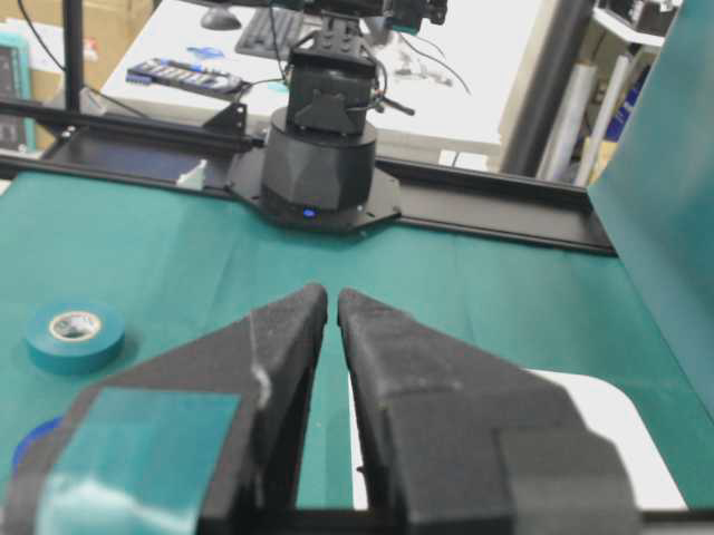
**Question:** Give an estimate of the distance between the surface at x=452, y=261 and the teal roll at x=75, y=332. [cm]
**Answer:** 40.1 cm

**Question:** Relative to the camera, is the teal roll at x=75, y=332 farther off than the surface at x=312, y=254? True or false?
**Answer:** false

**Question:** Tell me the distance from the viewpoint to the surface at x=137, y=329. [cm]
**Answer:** 59.6 cm

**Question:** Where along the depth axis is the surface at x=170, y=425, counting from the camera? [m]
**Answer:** 0.081 m

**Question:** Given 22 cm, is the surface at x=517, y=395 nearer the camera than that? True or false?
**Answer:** true

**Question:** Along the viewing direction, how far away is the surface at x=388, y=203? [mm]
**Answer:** 852 mm

